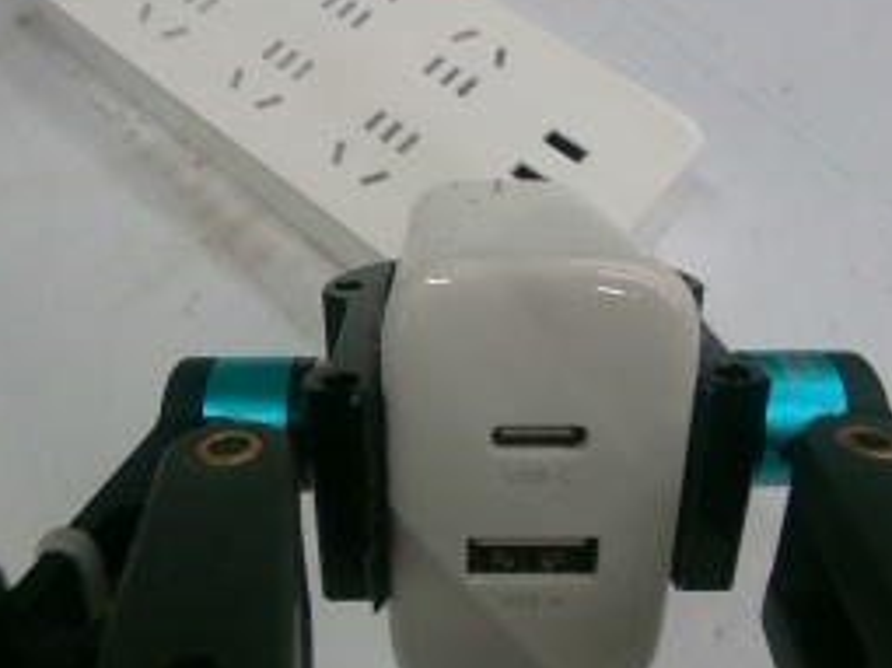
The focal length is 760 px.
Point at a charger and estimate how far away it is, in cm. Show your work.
Location: (526, 473)
Edge pixels: (390, 442), (687, 442)
Apparent size = 687 - 390 = 297 px
Real size ≈ 3.3 cm
Distance from the camera = focal length · real size / apparent size = 760 · 3.3 / 297 = 8.4 cm
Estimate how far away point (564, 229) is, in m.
0.089
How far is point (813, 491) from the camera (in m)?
0.074
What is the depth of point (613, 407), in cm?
8.4
